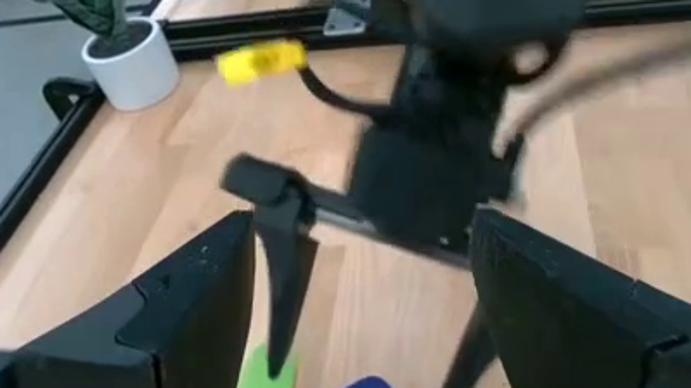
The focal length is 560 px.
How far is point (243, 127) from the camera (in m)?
0.618
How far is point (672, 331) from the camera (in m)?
0.061
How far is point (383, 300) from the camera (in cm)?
42.2
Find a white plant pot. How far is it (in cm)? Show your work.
Pixel: (137, 77)
Opposite edges: (99, 84), (167, 47)
Apparent size = √((167 - 99)² + (84 - 47)²) = 77 px
True size ≈ 9.2 cm
Distance from the camera = focal length × true size / apparent size = 560 × 9.2 / 77 = 66.9 cm
